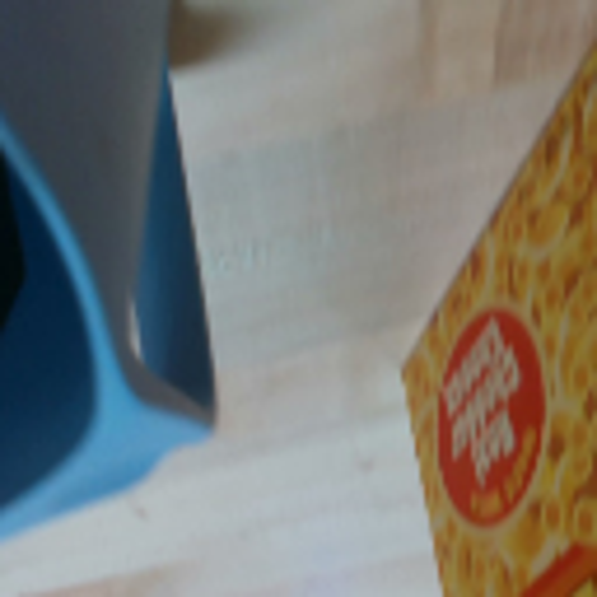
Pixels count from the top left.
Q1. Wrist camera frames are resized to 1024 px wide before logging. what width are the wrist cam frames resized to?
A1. 1024 px

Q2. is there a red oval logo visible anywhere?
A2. Yes, on the yellow package.

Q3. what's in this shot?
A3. A blurry close-up of a pale wooden surface with a blue plastic-looking object on the left and part of a printed package on the right.

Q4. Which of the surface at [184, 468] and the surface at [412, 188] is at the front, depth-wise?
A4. The surface at [412, 188]

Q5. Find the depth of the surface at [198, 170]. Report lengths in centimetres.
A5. 17.2cm

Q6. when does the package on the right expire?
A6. Can't tell, no expiry date is readable in this photo.

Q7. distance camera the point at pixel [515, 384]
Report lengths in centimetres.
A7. 17.0cm

